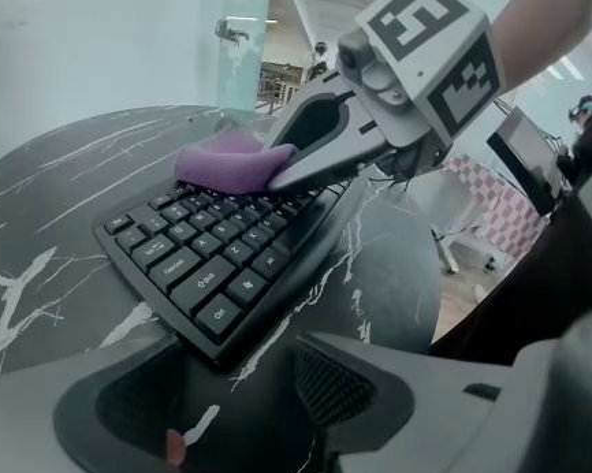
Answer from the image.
Query: Looking at this photo, is pixel (x=120, y=197) or the keyboard at pixel (x=216, y=260) farther from where the picture was taken?
Result: Pixel (x=120, y=197).
Query: Can you measure the keyboard at pixel (x=216, y=260) to pixel (x=276, y=140)? Give it in centimetres.
Result: 12.1 cm.
Query: Tell me how far into the scene pixel (x=227, y=88) sits, measured from the camera. Give it in centimetres.
Result: 83.1 cm.
Query: What's the distance from my viewpoint to pixel (x=342, y=92)? Give it in centimetres.
Result: 15.1 cm.
Query: What distance separates pixel (x=371, y=152) from the camera? Give it in centimetres.
Result: 13.7 cm.
Query: Distance, pixel (x=120, y=197) to pixel (x=129, y=271)? Give it in centimetres.
Result: 12.0 cm.
Query: Compute the depth of pixel (x=85, y=315) in camera coordinates. Give it in centimetres.
Result: 7.7 cm.
Query: Compute the depth of pixel (x=129, y=271) in camera coordinates. Give it in centimetres.
Result: 9.1 cm.
